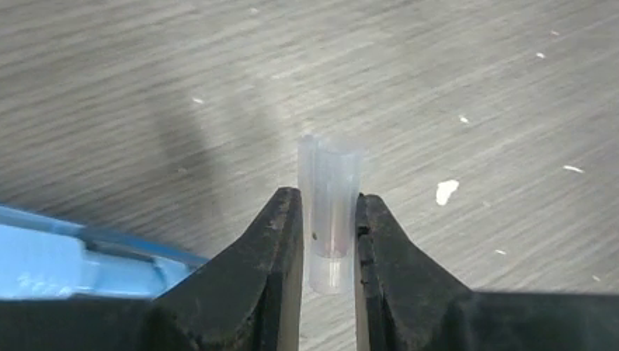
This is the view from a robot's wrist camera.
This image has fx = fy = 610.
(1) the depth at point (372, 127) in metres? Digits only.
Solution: 0.207
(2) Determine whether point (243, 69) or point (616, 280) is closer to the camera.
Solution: point (243, 69)
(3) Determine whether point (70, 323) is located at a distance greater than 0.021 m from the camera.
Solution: yes
